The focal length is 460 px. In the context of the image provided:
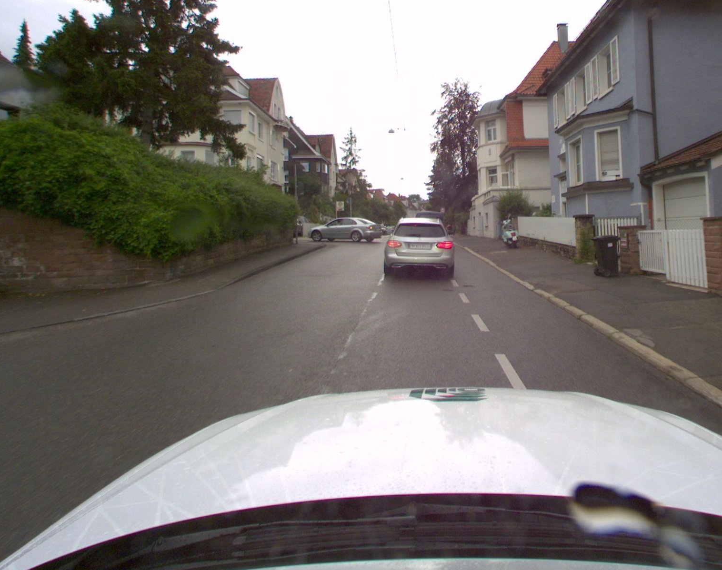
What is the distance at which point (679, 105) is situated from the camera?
1181 cm

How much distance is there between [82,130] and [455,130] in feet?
102

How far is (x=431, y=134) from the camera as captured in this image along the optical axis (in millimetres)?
42173

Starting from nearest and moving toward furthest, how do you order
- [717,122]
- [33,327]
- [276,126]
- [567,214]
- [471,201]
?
[33,327]
[717,122]
[567,214]
[471,201]
[276,126]

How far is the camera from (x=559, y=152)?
19.5 meters

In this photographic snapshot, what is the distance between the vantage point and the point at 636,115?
12.1 metres

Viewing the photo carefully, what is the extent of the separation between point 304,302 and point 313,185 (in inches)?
1505

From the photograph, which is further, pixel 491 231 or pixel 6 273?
pixel 491 231

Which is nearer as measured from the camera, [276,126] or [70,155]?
[70,155]

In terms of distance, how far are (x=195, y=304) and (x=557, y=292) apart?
21.1 ft

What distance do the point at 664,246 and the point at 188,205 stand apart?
36.4ft

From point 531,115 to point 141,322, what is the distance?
25.6 meters

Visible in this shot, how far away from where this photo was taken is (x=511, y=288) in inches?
368

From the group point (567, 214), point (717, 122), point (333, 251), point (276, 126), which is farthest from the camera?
point (276, 126)

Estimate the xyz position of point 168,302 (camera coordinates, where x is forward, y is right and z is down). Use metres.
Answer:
(9.05, -3.27, 0.23)

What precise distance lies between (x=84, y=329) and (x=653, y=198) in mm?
13503

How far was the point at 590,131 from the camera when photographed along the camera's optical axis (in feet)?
44.9

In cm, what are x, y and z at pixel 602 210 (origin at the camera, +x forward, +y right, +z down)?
(1369, 785, -231)

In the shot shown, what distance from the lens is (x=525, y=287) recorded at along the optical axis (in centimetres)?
942

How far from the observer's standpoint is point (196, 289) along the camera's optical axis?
10548 mm

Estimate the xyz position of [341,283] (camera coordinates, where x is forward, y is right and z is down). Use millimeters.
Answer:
(10468, -332, -65)

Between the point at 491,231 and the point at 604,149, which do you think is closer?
the point at 604,149

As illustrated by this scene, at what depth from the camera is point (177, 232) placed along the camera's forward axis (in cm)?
1155
